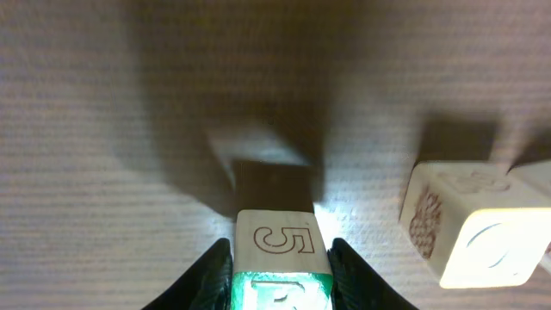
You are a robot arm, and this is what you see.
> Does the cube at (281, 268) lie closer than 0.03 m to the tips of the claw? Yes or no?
yes
